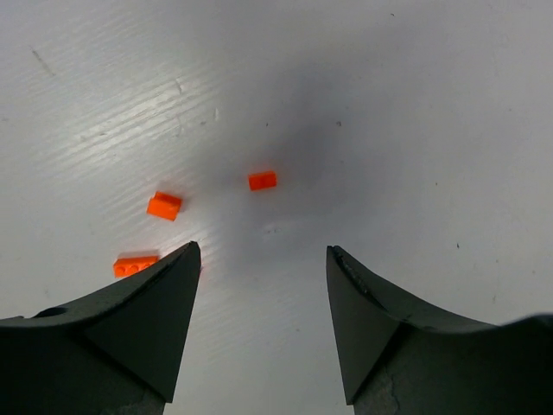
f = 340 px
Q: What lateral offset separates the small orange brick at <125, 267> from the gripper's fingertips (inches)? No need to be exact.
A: left: 3 in
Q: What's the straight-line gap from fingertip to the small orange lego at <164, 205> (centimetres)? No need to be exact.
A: 7 cm
